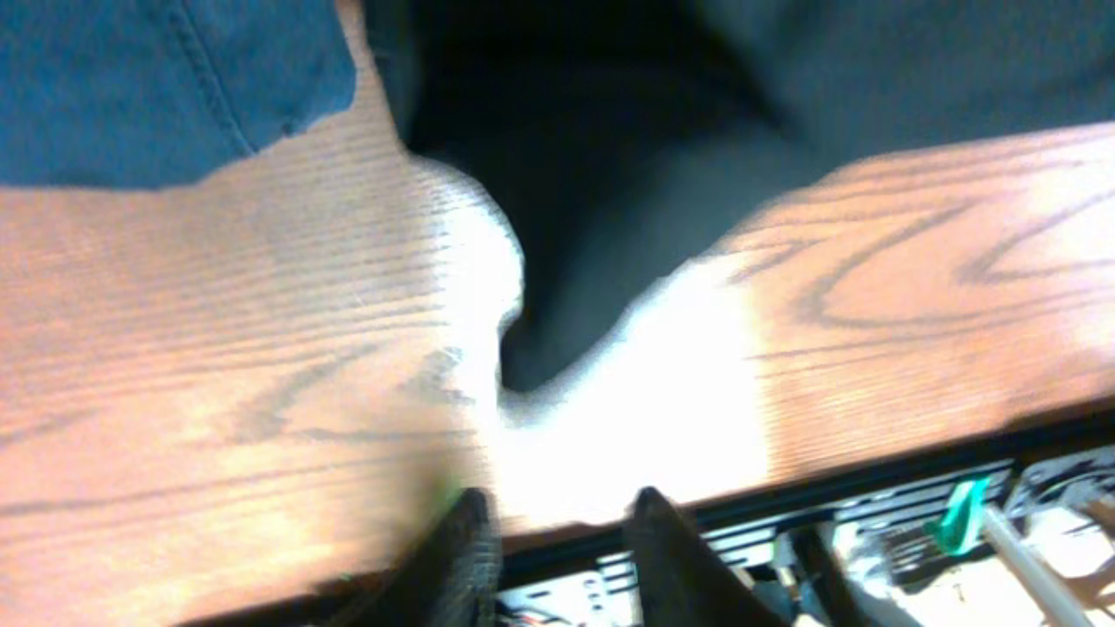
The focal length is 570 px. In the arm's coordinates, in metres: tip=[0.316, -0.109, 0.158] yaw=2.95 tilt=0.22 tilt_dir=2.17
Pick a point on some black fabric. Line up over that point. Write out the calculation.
Black fabric: at (636, 114)
Where the gripper would land: (495, 161)
Error right in the image ≈ 0.050 m
Error up in the image ≈ 0.025 m
Image right, in the arm's axes = (cos(yaw), sin(yaw)) = (cos(2.95), sin(2.95)) = (-0.982, 0.190)
Image up, in the arm's axes = (-sin(yaw), cos(yaw)) = (-0.190, -0.982)
Move = error right × image right + error up × image up = 0.050 × (-0.982, 0.190) + 0.025 × (-0.190, -0.982) = (-0.054, -0.015) m
New position = tip + move = (0.316, -0.109) + (-0.054, -0.015) = (0.262, -0.124) m
Distance to move = √((-0.054)² + (-0.015)²) = 0.056 m
Lined up to begin with (within 0.02 m)? 0.056 ≥ 0.02, so no
